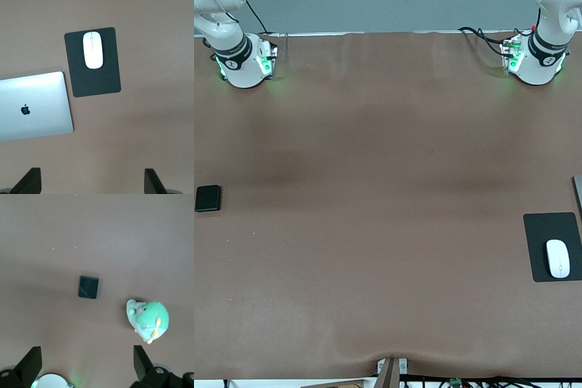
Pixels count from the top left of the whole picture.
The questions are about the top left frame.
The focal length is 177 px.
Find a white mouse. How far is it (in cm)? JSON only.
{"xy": [92, 50], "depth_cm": 55.2}
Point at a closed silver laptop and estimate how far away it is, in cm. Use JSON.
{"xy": [25, 106], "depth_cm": 60.1}
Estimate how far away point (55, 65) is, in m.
0.58
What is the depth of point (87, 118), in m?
0.62
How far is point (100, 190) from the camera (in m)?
0.68
